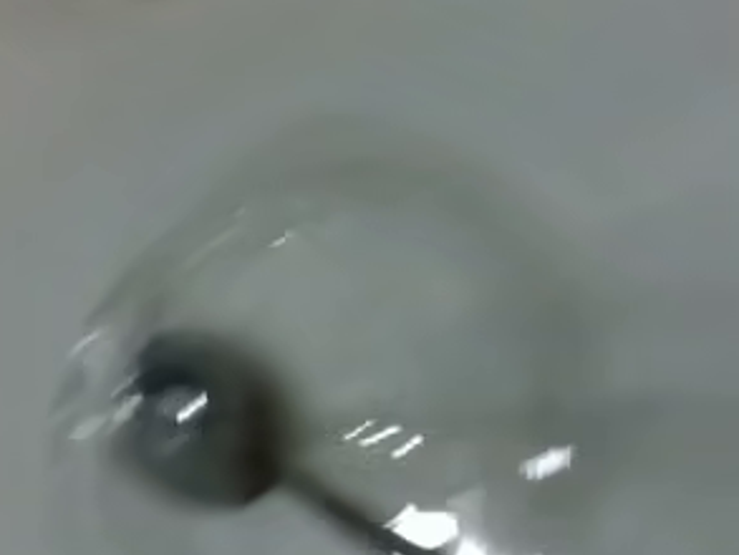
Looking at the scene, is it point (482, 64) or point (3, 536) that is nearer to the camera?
point (482, 64)

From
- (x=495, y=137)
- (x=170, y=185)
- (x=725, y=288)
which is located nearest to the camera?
(x=725, y=288)

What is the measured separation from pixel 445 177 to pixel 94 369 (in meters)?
0.077

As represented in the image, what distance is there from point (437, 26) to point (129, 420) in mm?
85

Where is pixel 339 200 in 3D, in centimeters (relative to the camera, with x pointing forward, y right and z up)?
(23.5, -0.5, 1.2)

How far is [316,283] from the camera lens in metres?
0.237

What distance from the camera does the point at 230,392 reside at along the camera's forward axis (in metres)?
0.246

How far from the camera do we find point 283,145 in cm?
24.1

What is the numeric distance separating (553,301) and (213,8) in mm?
77

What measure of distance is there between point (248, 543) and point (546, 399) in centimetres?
5.9

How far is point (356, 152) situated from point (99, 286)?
5.7cm

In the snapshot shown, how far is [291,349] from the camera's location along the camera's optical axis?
0.785ft

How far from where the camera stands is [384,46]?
23.0 cm

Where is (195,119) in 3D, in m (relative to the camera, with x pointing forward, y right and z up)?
(0.251, -0.028, 0.025)

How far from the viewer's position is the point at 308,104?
0.781ft

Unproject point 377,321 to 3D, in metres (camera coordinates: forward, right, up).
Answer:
(0.230, 0.001, -0.007)

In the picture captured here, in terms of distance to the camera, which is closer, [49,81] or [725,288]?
[725,288]

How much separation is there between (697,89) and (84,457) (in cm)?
12.5

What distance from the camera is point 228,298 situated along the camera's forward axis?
247 mm

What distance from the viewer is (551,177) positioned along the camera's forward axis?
0.701 ft

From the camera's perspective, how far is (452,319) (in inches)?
8.76

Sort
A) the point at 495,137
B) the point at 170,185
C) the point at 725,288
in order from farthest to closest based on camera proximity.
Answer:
the point at 170,185 → the point at 495,137 → the point at 725,288

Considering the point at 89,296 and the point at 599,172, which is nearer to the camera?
the point at 599,172
